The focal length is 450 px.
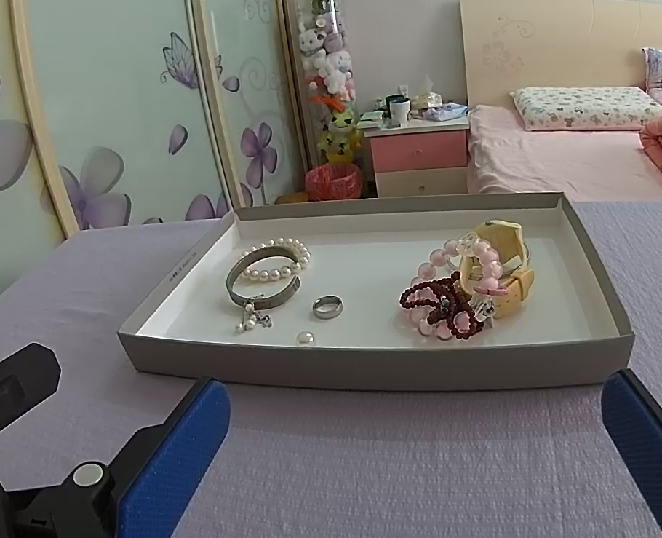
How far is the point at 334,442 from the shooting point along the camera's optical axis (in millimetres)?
228

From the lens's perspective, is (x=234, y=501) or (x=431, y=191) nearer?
(x=234, y=501)

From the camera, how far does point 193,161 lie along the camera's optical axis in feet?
4.731

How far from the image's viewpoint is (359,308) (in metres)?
0.326

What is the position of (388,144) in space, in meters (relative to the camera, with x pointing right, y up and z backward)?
(0.252, 0.561, -1.961)

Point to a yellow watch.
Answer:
(509,271)

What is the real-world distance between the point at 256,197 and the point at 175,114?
596mm

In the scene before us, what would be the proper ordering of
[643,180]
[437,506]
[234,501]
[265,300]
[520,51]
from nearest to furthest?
1. [437,506]
2. [234,501]
3. [265,300]
4. [643,180]
5. [520,51]

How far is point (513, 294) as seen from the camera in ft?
0.906

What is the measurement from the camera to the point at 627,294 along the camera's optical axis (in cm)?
27.3

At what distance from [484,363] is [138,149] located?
3.966 ft

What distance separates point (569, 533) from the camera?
149 mm

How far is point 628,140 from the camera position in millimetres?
1394

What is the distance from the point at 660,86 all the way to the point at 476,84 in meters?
0.942

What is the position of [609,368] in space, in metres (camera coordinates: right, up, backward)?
(0.148, -0.056, -0.205)

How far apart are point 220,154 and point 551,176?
1151 millimetres

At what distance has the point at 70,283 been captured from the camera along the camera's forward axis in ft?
1.527

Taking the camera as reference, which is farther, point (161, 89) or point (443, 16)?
point (443, 16)
